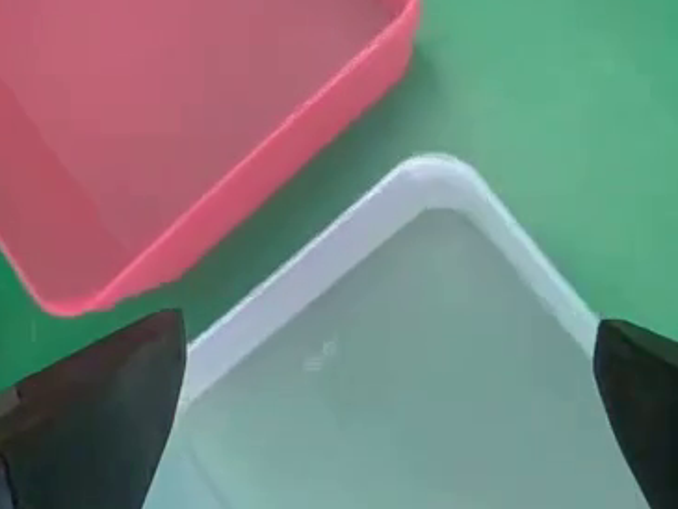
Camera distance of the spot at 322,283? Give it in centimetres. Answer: approx. 25.3 cm
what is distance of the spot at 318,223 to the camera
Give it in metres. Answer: approx. 0.272 m
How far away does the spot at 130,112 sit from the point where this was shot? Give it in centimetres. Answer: approx. 29.4 cm
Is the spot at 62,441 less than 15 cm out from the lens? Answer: yep
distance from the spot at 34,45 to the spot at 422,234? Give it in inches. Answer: approx. 8.8 in
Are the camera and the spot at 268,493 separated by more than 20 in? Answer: nope
